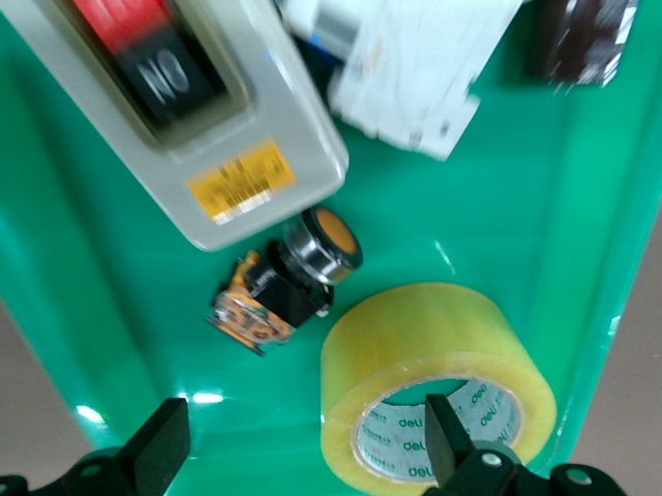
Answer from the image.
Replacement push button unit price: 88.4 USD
**farther from camera: the grey switch box at column 176, row 113 or the green tray at column 93, row 340?**
green tray

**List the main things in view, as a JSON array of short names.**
["green tray", "roll of yellow tape", "push button with orange cap", "grey box with red and black switch", "white plastic part", "dark brown object", "black gripper fingers"]

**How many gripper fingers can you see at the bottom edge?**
Two gripper fingers are visible.

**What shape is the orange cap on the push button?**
The orange cap is round.

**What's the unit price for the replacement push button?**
The replacement push button costs 88.4 USD per unit.

